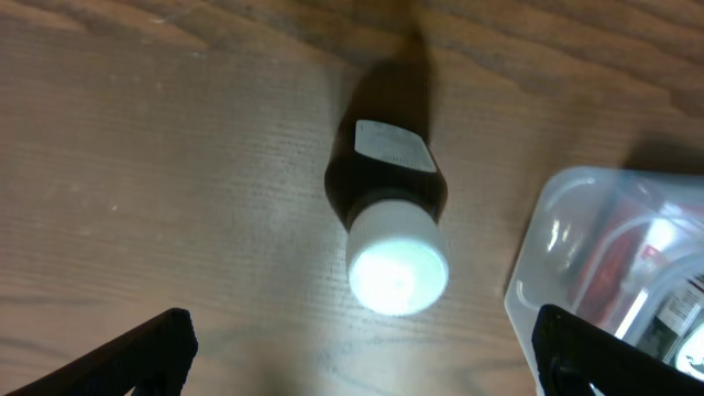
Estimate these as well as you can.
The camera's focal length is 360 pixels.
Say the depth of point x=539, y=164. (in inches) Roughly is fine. Approximately 8 in.
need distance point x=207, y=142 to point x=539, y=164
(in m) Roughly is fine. Approximately 0.19 m.
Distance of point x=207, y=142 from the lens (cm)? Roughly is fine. Approximately 20 cm.
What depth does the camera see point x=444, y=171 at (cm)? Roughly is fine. Approximately 21 cm.
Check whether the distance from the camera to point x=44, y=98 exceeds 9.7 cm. Yes.
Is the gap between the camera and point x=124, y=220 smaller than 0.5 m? Yes.
